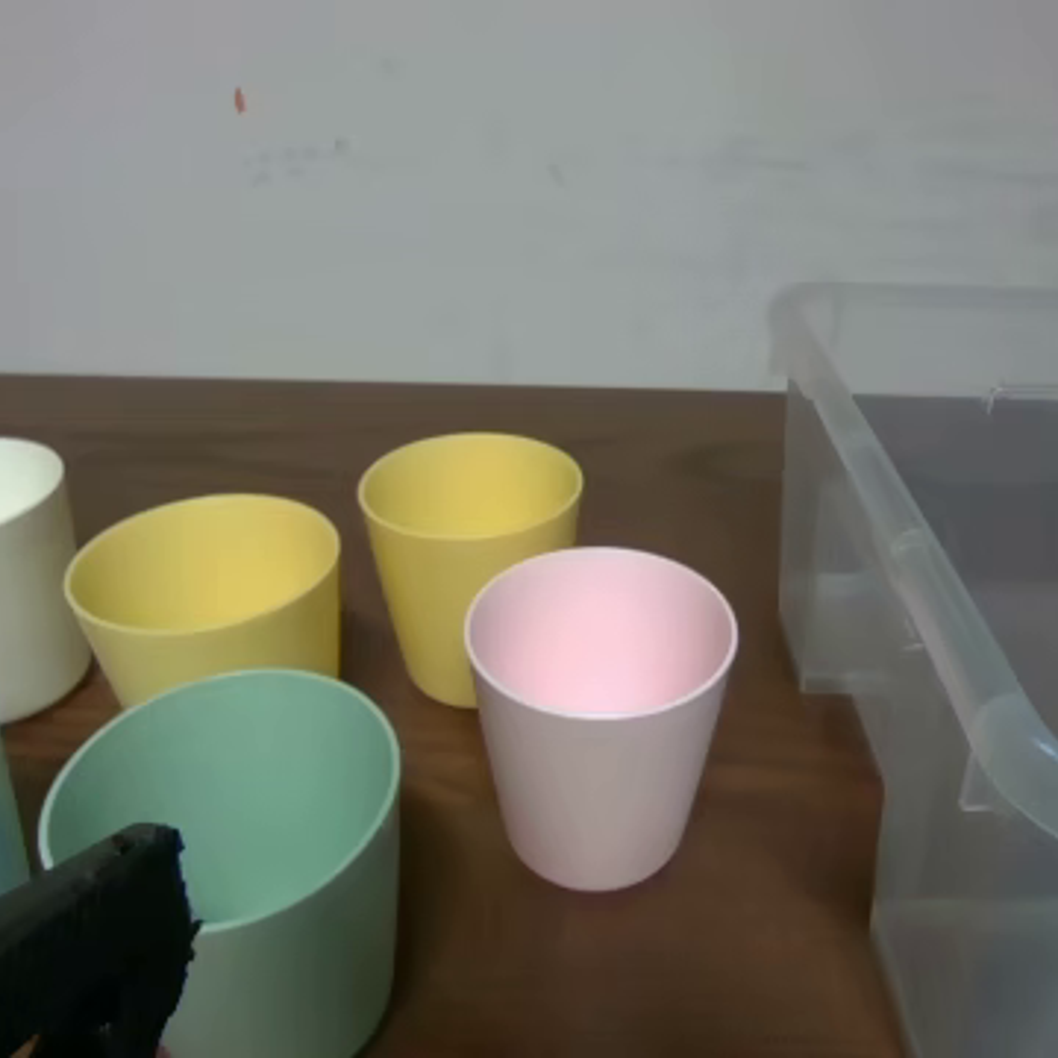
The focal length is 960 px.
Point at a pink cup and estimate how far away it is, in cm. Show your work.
Location: (601, 621)
Edges: (584, 549), (648, 875)
Span in pixels = √((648 - 584)² + (875 - 549)²) = 332 px
Actual span ≈ 10.0 cm
Depth = focal length · actual span / span in pixels = 960 · 10.0 / 332 = 28.9 cm
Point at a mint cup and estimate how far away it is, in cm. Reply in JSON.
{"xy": [254, 762], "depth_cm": 25.3}
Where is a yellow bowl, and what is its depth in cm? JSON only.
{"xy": [201, 583], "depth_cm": 32.1}
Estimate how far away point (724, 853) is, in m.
0.302
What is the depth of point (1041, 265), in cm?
55.8
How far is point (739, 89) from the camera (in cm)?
50.8
